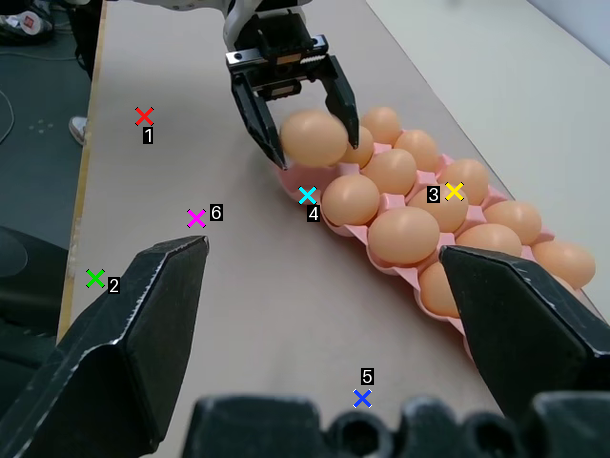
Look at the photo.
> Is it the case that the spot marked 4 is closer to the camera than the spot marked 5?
no
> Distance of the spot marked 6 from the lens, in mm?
roughly 292 millimetres
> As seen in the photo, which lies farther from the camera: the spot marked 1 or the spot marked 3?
the spot marked 1
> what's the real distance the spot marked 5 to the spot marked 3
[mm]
roughly 164 millimetres
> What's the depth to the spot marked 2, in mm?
roughly 250 millimetres
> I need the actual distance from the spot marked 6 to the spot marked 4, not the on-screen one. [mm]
roughly 88 millimetres
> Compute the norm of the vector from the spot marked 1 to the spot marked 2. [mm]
roughly 180 millimetres
